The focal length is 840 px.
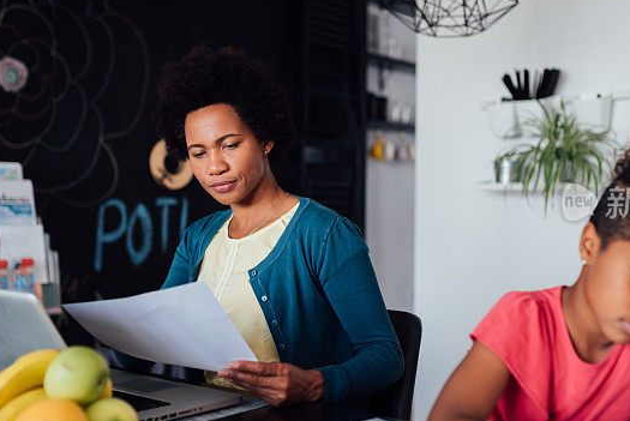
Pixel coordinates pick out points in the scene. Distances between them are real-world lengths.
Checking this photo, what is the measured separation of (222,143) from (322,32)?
2807 mm

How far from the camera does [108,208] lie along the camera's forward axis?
3.44 metres

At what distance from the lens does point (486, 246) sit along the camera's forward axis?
11.4 ft

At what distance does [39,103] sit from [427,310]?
5.92 ft

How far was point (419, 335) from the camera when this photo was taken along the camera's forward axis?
68.6 inches

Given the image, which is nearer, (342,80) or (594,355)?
(594,355)

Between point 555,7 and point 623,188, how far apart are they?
7.54ft

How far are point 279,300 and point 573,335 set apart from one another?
69cm

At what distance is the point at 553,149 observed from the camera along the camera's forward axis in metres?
3.15

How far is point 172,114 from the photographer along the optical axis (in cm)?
199

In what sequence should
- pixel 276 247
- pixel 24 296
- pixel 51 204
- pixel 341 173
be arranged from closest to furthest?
pixel 24 296
pixel 276 247
pixel 51 204
pixel 341 173

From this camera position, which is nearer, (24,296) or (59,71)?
(24,296)

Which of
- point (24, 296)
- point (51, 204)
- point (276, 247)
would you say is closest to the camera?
point (24, 296)

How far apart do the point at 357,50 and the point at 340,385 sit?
3479 millimetres

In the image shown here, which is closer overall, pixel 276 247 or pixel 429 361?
pixel 276 247

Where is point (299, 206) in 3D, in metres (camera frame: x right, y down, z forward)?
(-0.03, -0.01, 1.83)

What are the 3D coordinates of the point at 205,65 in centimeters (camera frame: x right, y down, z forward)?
(-25, -33, 193)

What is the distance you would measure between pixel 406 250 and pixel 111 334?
12.9 ft

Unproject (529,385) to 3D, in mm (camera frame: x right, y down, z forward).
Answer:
(302, 246, 1175)

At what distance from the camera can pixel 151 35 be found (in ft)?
11.9

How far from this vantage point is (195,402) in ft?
4.53

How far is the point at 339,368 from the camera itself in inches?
59.8

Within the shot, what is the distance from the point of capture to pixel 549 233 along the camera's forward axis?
10.8 feet
